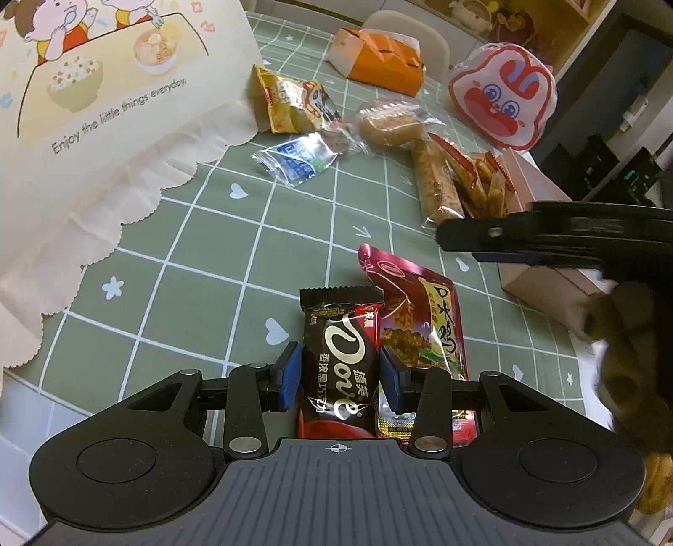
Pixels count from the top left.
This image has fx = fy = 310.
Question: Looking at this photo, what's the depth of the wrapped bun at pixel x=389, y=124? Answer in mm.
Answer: 306 millimetres

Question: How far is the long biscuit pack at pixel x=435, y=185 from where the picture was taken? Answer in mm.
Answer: 278 millimetres

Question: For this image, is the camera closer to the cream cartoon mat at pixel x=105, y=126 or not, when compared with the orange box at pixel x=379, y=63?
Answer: Yep

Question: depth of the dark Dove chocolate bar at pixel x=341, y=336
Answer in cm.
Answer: 14.6 centimetres

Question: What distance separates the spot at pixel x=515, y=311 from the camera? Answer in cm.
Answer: 26.9 centimetres

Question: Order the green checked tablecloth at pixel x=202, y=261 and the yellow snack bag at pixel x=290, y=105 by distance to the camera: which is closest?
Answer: The green checked tablecloth

